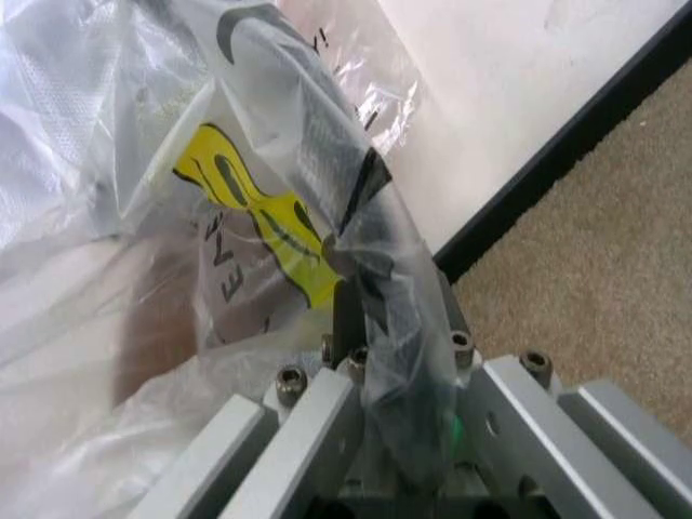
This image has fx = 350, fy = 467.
Query: For this image, determine the depth of the spot at pixel [469, 50]. (Unit: cm) Answer in a sentence.
Result: The depth of the spot at pixel [469, 50] is 37.2 cm.
Query: For this image, determine the depth of the spot at pixel [619, 262]. (Unit: cm) Answer in a sentence.
Result: The depth of the spot at pixel [619, 262] is 37.2 cm.
Query: For this image, determine the depth of the spot at pixel [546, 54]. (Unit: cm) Answer in a sentence.
Result: The depth of the spot at pixel [546, 54] is 39.0 cm.
Query: For this image, determine the depth of the spot at pixel [554, 78]. (Unit: cm) Answer in a sentence.
Result: The depth of the spot at pixel [554, 78] is 40.5 cm.
Query: For this image, determine the depth of the spot at pixel [447, 157]. (Unit: cm) Answer in a sentence.
Result: The depth of the spot at pixel [447, 157] is 42.1 cm.
Query: For this image, determine the depth of the spot at pixel [643, 284]. (Unit: cm) Answer in a sentence.
Result: The depth of the spot at pixel [643, 284] is 34.7 cm.
Query: Guess how far the spot at pixel [607, 36] is from the lens. (Unit: cm) Answer in a sentence.
Result: The distance from the camera to the spot at pixel [607, 36] is 39.5 cm.
Query: Distance between the spot at pixel [554, 78] and the spot at pixel [643, 284] please
(Unit: cm) Answer in a sentence.
Result: Going straight from the spot at pixel [554, 78] to the spot at pixel [643, 284] covers 19.4 cm.
